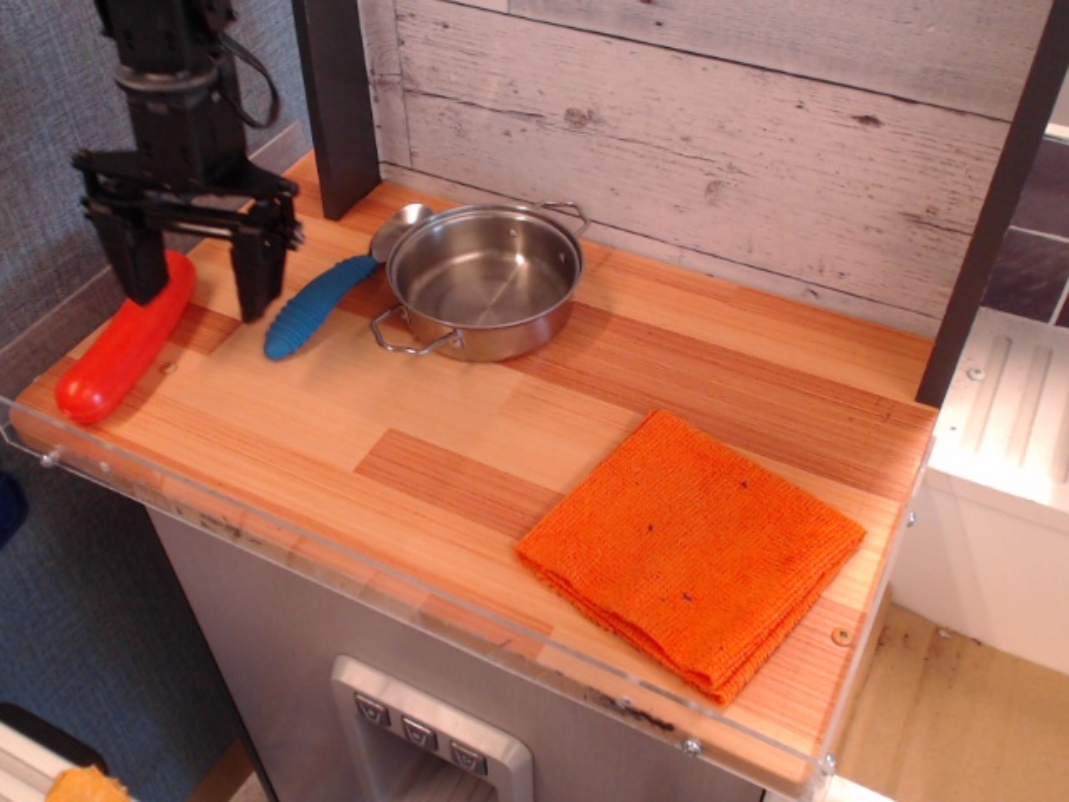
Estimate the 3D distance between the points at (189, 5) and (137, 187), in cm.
9.8
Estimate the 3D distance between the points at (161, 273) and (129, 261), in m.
0.03
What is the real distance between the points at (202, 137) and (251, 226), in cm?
4.0
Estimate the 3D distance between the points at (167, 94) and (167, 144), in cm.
2.6
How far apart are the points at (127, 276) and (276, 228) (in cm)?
7.8
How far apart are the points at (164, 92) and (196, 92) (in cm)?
1.6
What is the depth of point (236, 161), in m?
0.45
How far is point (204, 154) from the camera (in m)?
0.42
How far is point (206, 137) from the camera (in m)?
0.42
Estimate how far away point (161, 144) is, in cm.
41.9
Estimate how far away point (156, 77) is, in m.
0.40
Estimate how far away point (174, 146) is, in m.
0.42
